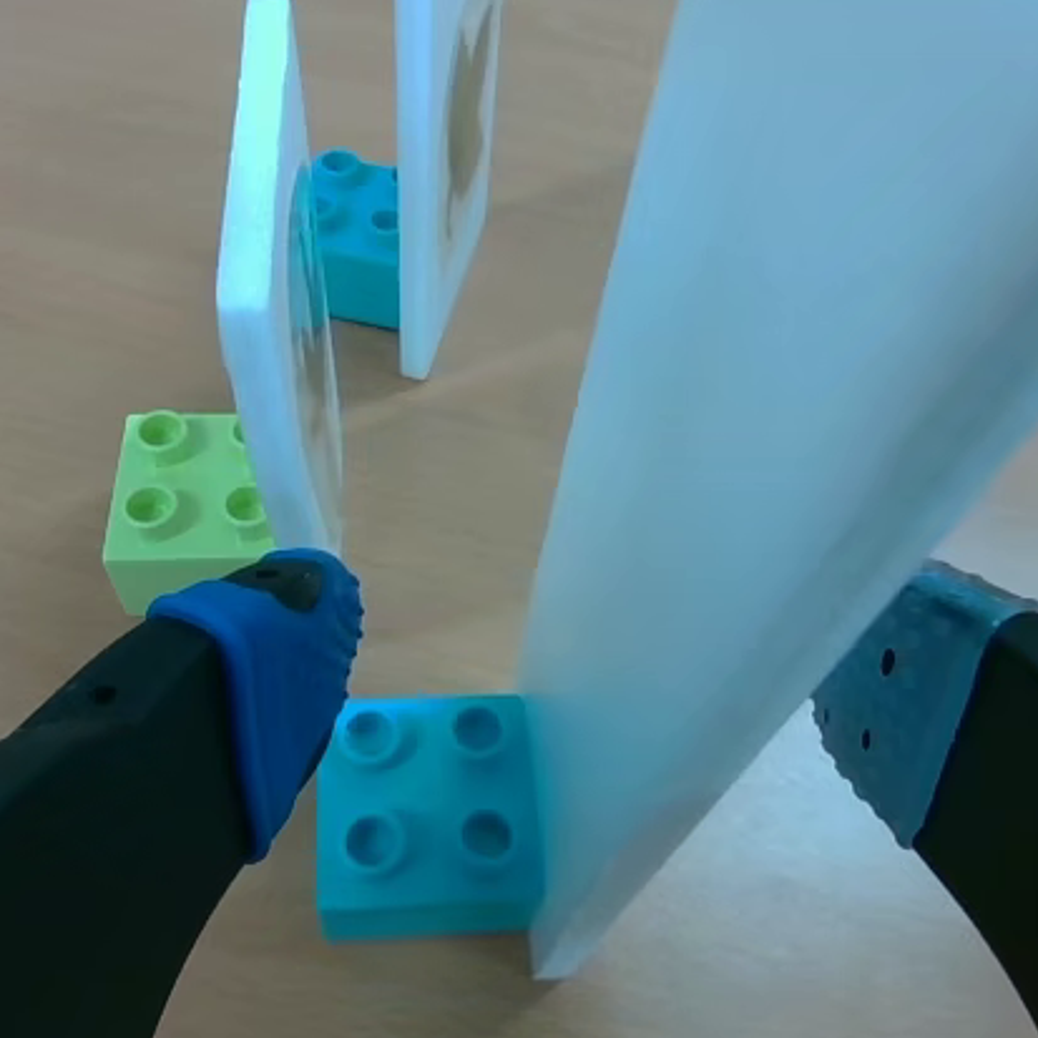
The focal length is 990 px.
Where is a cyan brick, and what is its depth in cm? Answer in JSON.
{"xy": [436, 805], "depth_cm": 14.3}
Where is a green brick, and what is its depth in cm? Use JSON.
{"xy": [184, 511], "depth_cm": 16.3}
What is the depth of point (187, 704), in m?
0.096
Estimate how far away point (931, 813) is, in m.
0.110
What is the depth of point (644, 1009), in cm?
14.8
